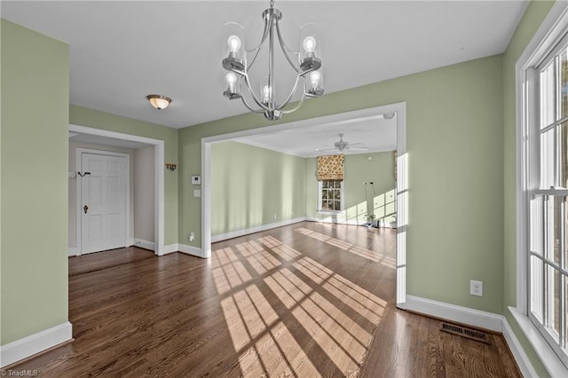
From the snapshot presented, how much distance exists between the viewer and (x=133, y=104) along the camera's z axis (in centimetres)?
356

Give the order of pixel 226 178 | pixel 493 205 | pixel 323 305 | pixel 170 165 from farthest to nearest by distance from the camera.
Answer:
pixel 226 178, pixel 170 165, pixel 323 305, pixel 493 205

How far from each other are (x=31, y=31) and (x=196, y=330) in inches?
110

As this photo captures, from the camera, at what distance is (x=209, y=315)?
2.48 metres

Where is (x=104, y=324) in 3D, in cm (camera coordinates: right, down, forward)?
(-170, 128, 232)

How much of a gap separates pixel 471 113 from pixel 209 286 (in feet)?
11.5

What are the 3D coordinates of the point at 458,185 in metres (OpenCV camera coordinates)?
(1.68, -0.03, 2.36)

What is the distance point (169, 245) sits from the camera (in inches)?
192

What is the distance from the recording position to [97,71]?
257 centimetres

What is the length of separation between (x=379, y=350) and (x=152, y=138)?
4.74m

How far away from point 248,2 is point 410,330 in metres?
2.92

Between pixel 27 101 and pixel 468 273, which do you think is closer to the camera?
pixel 27 101

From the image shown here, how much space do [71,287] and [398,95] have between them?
4.66 meters

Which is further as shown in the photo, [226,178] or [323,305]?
[226,178]

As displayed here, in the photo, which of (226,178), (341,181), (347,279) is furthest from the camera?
(341,181)

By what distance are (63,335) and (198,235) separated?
2685 mm

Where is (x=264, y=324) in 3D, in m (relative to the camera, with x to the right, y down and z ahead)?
(-0.19, 1.28, 2.31)

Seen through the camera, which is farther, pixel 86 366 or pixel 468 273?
pixel 468 273

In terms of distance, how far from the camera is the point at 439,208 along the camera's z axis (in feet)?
8.02

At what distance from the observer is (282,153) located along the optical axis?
27.1 ft

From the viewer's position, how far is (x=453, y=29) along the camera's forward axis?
1.89 meters

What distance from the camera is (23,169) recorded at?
1850 millimetres

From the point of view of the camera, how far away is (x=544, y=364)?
1326 millimetres
